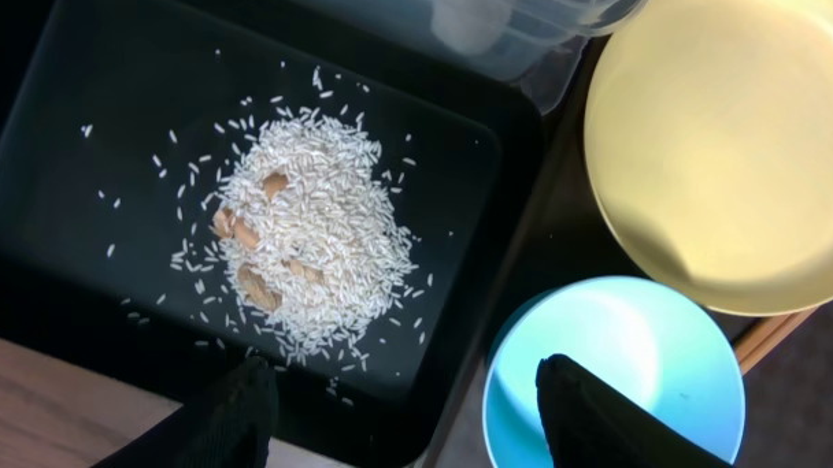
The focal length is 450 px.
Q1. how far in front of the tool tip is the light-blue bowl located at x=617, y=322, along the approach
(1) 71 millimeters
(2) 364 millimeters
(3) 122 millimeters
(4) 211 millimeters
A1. 3

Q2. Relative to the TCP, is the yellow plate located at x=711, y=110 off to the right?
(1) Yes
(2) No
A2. 1

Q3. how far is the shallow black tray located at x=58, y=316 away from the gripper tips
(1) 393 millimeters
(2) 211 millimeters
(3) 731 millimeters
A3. 2

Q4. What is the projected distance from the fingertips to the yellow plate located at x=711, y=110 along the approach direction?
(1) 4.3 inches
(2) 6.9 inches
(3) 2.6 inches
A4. 2

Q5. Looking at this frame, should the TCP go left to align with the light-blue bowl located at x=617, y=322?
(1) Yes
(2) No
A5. 2

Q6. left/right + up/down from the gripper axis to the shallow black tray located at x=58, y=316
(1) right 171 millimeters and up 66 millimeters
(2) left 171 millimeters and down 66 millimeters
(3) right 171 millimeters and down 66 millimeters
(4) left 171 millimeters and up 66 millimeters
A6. 2

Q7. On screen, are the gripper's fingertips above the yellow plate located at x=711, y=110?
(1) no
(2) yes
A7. 1

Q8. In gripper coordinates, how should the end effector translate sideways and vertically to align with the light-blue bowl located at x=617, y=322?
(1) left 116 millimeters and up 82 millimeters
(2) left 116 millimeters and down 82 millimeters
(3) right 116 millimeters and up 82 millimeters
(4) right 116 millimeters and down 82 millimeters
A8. 4

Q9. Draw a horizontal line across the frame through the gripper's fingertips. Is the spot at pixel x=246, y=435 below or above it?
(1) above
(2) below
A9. 2

